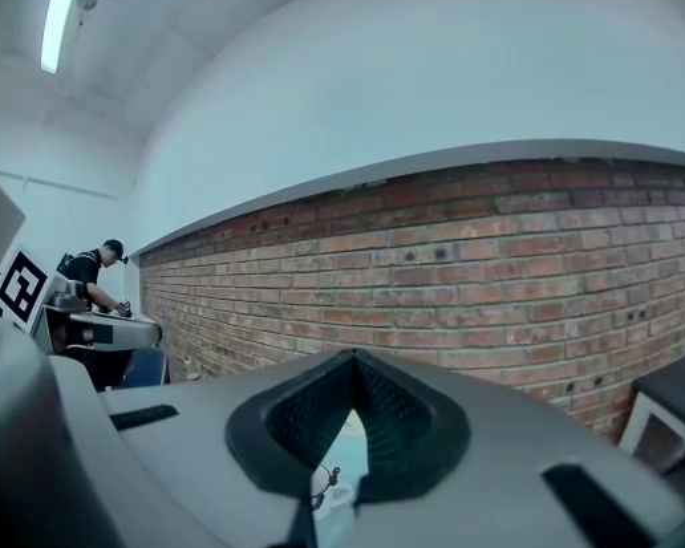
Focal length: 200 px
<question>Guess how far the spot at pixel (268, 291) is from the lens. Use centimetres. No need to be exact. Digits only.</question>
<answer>77</answer>
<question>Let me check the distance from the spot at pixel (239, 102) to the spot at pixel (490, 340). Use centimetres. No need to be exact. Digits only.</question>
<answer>135</answer>
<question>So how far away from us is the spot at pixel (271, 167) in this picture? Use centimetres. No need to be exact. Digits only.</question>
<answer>58</answer>
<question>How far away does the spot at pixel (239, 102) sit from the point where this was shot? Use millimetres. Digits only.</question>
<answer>701</answer>
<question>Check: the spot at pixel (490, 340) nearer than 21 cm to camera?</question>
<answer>Nope.</answer>
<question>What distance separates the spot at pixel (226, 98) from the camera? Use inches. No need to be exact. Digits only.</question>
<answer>30</answer>
